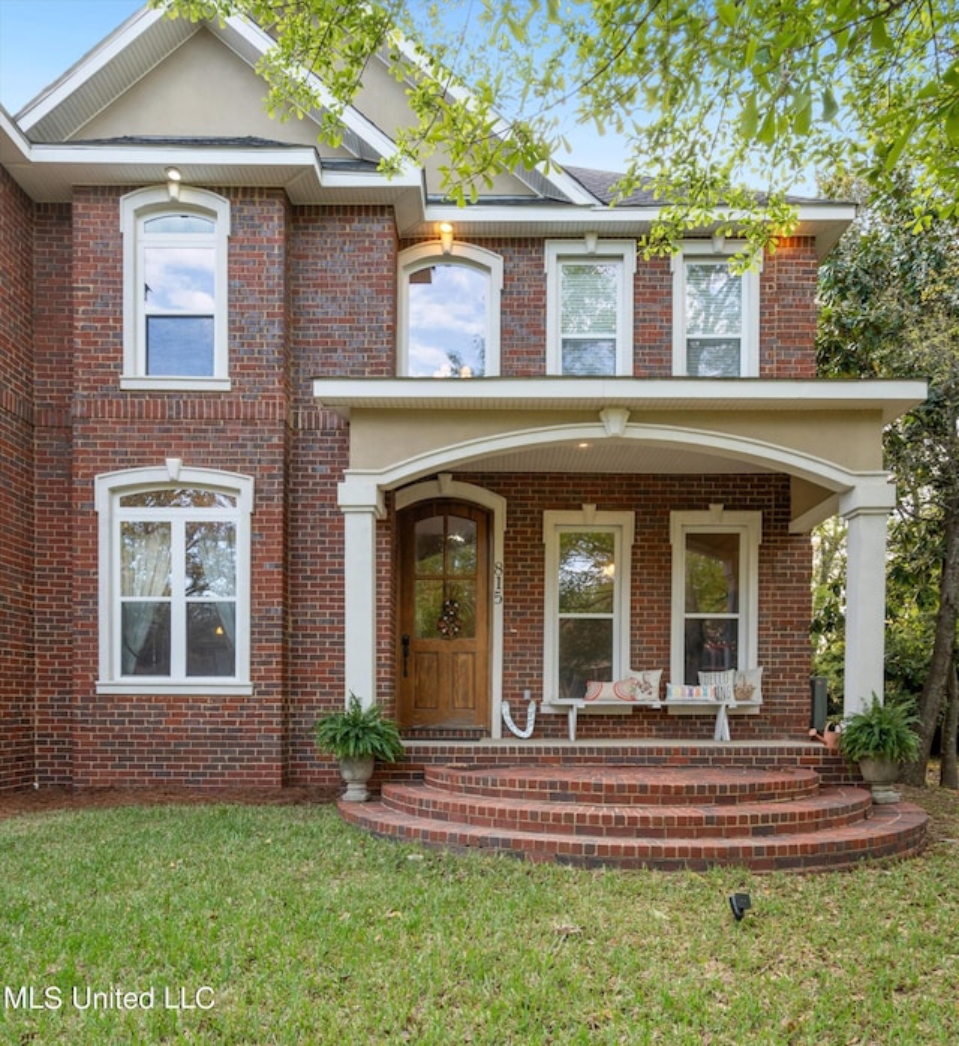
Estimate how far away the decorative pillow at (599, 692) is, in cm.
862.5
